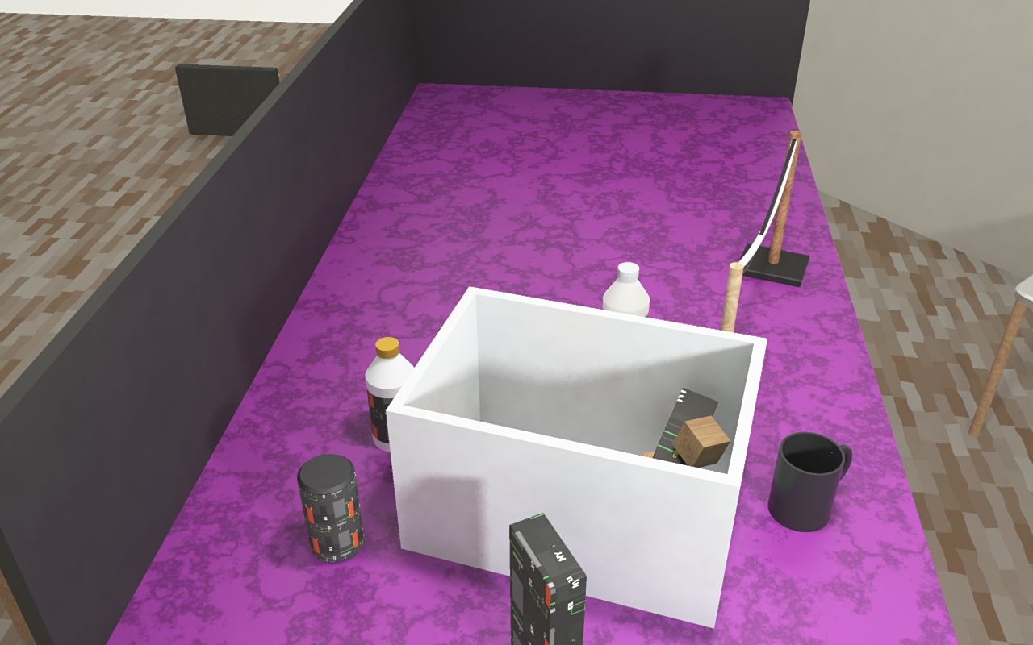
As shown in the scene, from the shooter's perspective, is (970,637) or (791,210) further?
(970,637)

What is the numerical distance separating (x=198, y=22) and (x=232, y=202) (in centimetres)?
471.3

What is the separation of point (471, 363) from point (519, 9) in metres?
1.320

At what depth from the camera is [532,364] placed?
1.248m

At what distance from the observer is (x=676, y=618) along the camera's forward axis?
1.064 m

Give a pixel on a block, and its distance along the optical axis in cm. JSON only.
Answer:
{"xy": [700, 442], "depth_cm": 104.8}

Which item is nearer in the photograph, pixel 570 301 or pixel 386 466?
pixel 386 466

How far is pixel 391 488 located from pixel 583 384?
0.934ft

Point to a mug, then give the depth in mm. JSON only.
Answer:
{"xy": [804, 490], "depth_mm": 1130}

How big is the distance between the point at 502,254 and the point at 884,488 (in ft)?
2.569

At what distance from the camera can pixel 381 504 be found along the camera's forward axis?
1211 millimetres

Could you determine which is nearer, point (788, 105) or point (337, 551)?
point (337, 551)

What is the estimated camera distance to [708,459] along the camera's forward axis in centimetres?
106.9

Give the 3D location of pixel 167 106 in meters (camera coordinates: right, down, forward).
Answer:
(-1.652, -1.026, 4.465)

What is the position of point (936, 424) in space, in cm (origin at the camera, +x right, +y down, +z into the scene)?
(114.8, 27.9, 257.8)

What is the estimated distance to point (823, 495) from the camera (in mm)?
1134

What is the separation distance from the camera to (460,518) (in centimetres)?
108.4

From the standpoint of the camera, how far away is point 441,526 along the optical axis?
1.104 meters

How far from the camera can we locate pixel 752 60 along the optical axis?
2.290m
